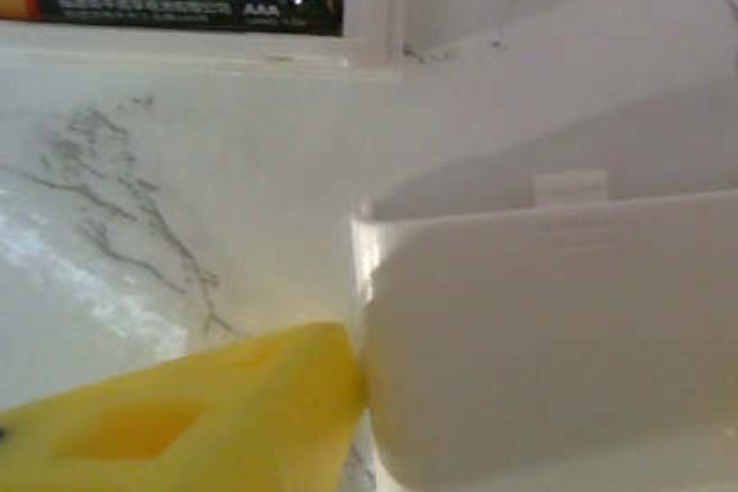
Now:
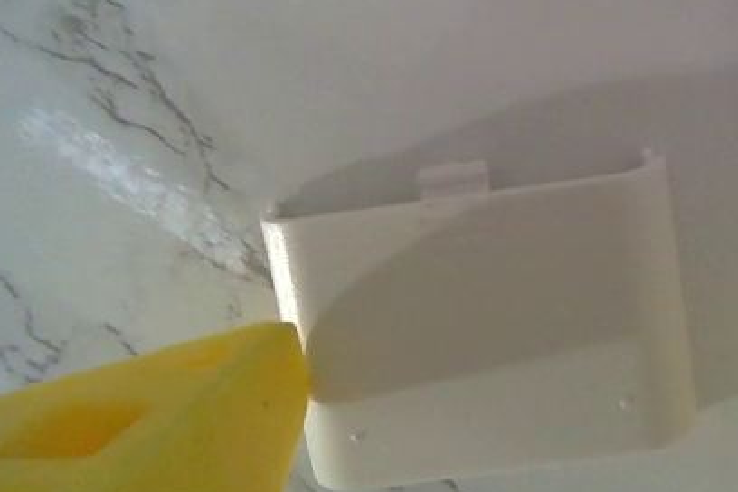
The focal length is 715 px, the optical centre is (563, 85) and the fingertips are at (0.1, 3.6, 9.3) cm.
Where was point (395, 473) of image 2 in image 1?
out of view
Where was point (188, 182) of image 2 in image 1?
[185, 323]
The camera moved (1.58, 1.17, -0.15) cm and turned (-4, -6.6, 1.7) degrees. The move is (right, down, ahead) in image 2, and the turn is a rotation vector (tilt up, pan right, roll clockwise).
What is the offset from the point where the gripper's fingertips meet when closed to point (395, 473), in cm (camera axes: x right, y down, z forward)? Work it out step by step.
Match in image 1: out of view, so can't triangulate
Depth by eye ≈ 9.7 cm
Right of the camera = (x - centre x) * depth / focal length = (395 - 563) * 9.7 / 715 = -2.3 cm
Down from the camera = (y - centre y) * depth / focal length = (473 - 85) * 9.7 / 715 = 5.3 cm
Offset = (right, down, depth) - fingertips = (-2.3, 5.3, 9.7) - (0.1, 3.6, 9.3) = (-2.4, 1.7, 0.4) cm
Between the fingers? maybe
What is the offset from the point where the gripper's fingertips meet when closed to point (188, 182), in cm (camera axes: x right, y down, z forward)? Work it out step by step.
Match in image 1: (185, 323)
Lens distortion: small
Corrected for the turn = (185, 323) rotated by (4, 6.6, -1.7) degrees = (297, 267)
Shift in x = 297 - 188 = 109 px
Pixels from centre = 297 - 563 = -266 px
Depth = (focal length * move right - pixels from centre * move ahead) / shift = (715 * 1.58 - (-266) * (-0.15)) / 109 = (1129.7 - 39.9) / 109 = 1089.8 / 109 = 10.0 cm
Right of the camera = (x - centre x) * depth / focal length = (188 - 563) * 10.0 / 715 = -5.2 cm
Down from the camera = (y - centre y) * depth / focal length = (182 - 85) * 10.0 / 715 = 1.4 cm
Offset = (right, down, depth) - fingertips = (-5.2, 1.4, 10.0) - (0.1, 3.6, 9.3) = (-5.3, -2.2, 0.7) cm
Between the fingers? no
